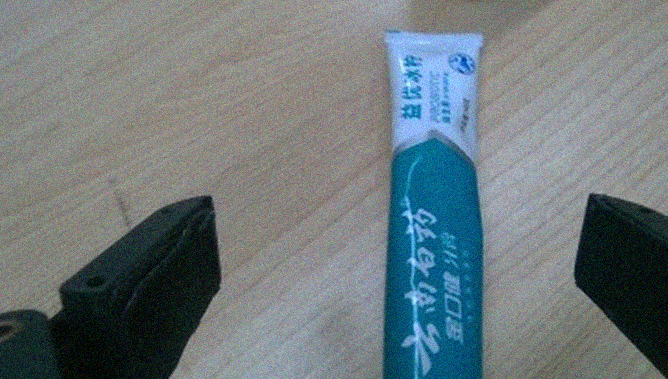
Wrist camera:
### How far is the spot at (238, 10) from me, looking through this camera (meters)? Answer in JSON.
{"result_m": 0.236}

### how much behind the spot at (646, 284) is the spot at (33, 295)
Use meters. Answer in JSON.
{"result_m": 0.113}

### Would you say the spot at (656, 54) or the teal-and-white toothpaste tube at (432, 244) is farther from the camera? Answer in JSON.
{"result": "spot at (656, 54)"}

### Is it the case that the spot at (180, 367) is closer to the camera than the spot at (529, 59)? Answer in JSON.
{"result": true}

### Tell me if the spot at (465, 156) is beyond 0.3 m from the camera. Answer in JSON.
{"result": false}

